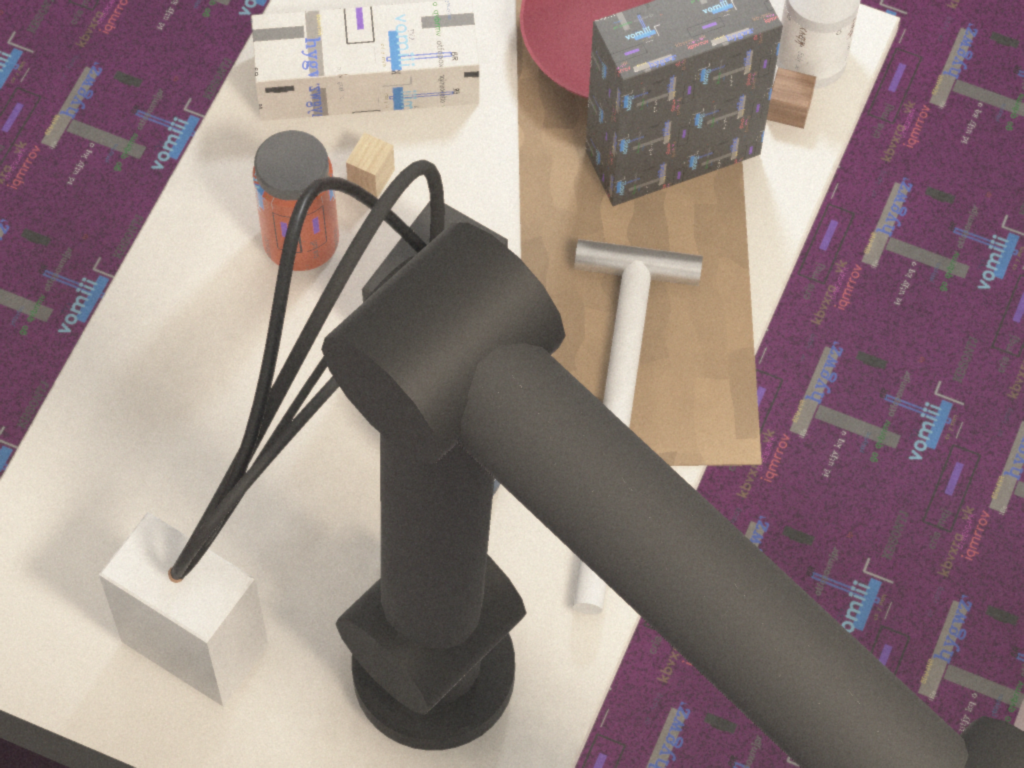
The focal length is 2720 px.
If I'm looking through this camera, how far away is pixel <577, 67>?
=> around 2.48 m
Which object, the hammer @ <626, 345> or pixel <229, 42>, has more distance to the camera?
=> pixel <229, 42>
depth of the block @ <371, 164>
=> around 2.39 m
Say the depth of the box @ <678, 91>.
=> around 2.29 m
